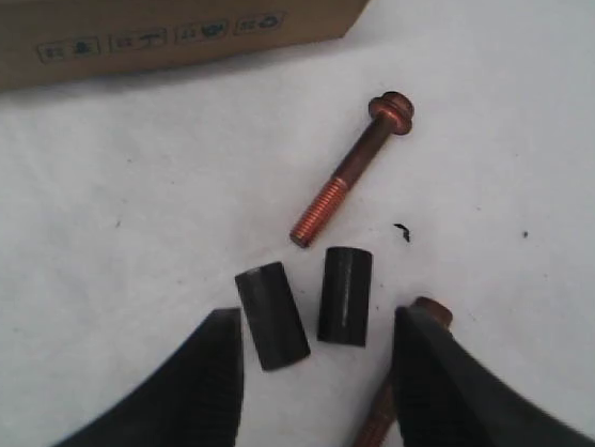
the copper bolt near (355, 171) range from camera (centimeters)	20.4
the point at (421, 283) range from camera (centimeters)	21.3
the cardboard box near (162, 20) range from camera (centimeters)	17.2
the point at (111, 228) range from camera (centimeters)	18.7
the point at (243, 148) range from camera (centimeters)	20.6
